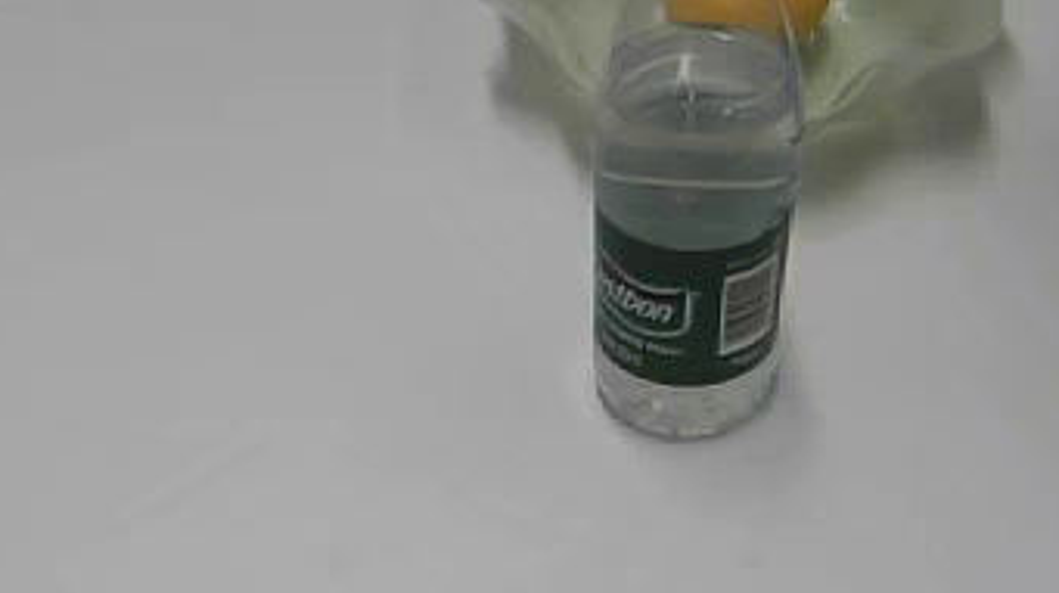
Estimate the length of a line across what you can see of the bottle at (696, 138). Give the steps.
Physical size ≈ 5.4 cm
Edge pixels: (594, 138), (796, 138)
Size in pixels = 796 − 594 = 202 px
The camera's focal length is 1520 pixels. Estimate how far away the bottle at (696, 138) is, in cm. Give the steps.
Depth = focal length × physical size / size in pixels = 1520 × 5.4 / 202 = 40.6 cm
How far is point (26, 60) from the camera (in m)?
0.63
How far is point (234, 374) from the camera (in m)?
0.51
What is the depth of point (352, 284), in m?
0.54
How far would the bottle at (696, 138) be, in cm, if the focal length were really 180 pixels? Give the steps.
Depth = focal length × physical size / size in pixels = 180 × 5.4 / 202 = 4.8 cm
